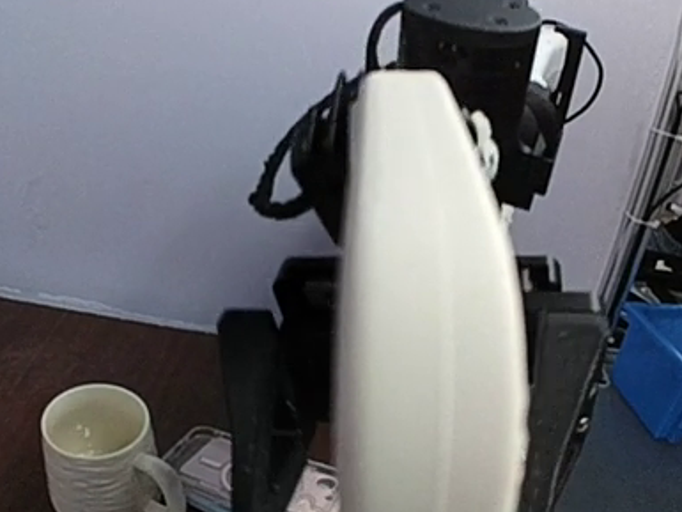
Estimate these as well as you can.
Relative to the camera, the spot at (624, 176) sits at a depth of 67.0cm.
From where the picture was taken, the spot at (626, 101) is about 63.4cm away.
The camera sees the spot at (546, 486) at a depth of 15.0cm.
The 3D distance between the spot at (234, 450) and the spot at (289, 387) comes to 3.8cm.
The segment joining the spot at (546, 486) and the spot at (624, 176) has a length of 61.7cm.
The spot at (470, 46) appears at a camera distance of 20.5cm.
